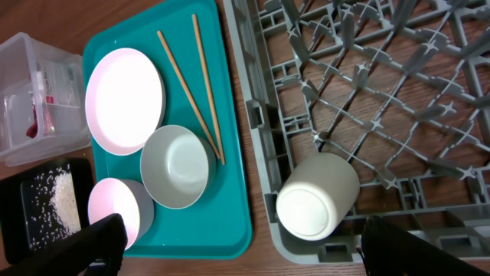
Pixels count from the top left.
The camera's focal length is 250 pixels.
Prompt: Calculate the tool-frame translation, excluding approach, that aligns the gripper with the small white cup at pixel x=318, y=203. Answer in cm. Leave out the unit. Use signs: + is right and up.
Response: 6.4, -6.9

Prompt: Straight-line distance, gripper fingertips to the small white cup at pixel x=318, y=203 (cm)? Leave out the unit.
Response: 13.6

